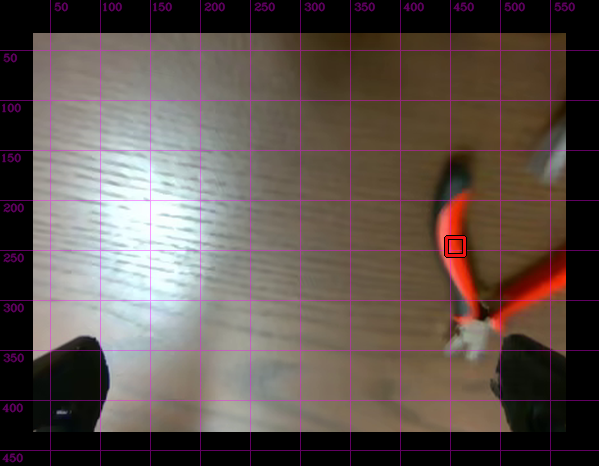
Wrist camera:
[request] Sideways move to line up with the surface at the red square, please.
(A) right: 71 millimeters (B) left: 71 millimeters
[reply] (A)
